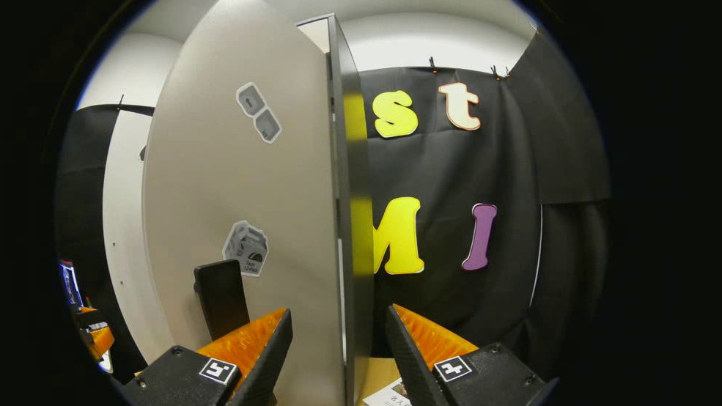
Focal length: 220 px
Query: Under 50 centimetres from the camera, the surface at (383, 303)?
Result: No.
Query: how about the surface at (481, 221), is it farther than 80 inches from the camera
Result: No.
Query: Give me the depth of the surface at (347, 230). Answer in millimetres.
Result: It's about 316 millimetres away.
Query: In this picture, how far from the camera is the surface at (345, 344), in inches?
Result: The depth is 12.4 inches.
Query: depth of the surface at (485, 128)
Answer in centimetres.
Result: It's 80.9 centimetres away.
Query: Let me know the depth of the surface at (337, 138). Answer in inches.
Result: Looks like 12.7 inches.
